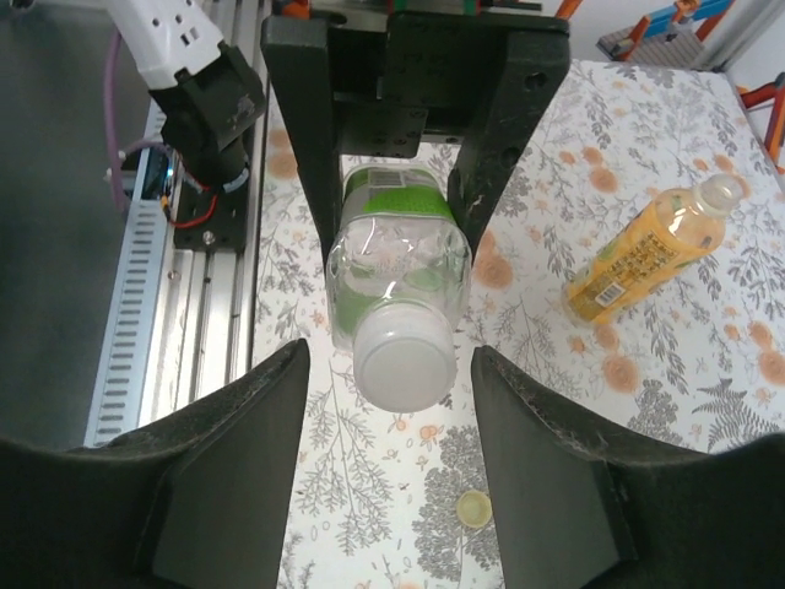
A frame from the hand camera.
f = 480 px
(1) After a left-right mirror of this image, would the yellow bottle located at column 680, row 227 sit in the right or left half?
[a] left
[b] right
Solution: [a]
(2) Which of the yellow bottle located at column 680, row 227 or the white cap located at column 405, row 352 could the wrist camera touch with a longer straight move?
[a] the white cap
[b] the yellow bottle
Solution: [b]
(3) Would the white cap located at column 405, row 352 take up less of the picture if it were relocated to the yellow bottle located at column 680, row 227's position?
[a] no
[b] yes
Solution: [b]
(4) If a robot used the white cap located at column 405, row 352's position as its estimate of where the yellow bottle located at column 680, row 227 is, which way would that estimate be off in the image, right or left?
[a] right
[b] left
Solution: [b]
